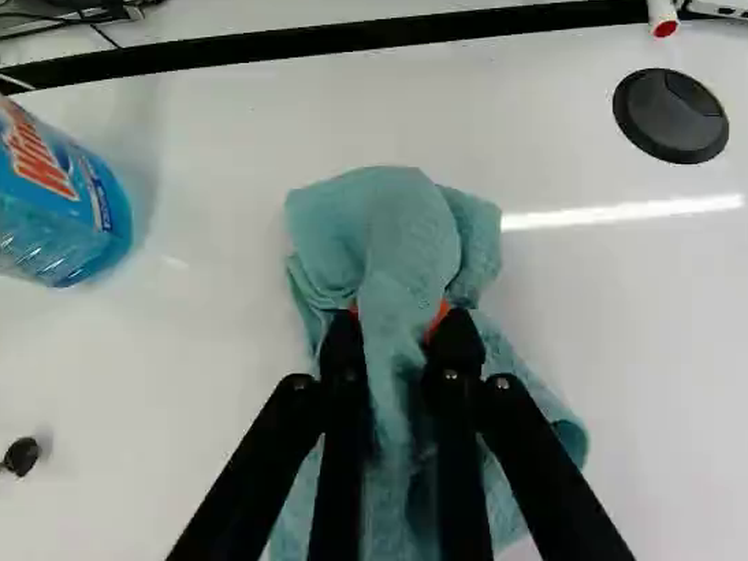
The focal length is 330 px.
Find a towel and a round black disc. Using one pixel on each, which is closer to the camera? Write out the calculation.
Towel: pixel (390, 240), depth ≈ 13.9 cm
Round black disc: pixel (666, 112), depth ≈ 25.0 cm
Comparison: 13.9 < 25.0
Closer to the camera: towel
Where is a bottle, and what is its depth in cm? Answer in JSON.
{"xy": [37, 205], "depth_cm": 16.2}
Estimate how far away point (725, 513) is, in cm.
17.3
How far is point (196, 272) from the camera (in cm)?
21.8
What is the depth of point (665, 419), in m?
0.188
